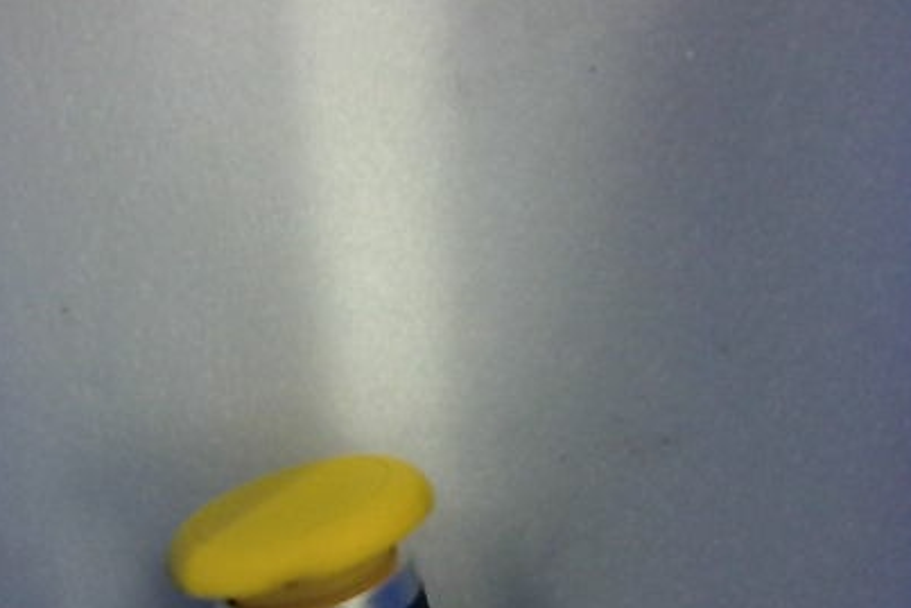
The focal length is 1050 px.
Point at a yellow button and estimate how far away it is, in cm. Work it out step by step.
Position in the image: (290, 543)
Edge pixels: (173, 569), (430, 505)
Size in pixels = √((430 - 173)² + (569 - 505)²) = 265 px
Physical size ≈ 3.7 cm
Distance = focal length · physical size / size in pixels = 1050 · 3.7 / 265 = 14.7 cm
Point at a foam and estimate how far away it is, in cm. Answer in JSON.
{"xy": [525, 175], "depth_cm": 16.4}
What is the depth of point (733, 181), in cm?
16.4
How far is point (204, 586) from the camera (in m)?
0.142
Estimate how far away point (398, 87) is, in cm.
16.1
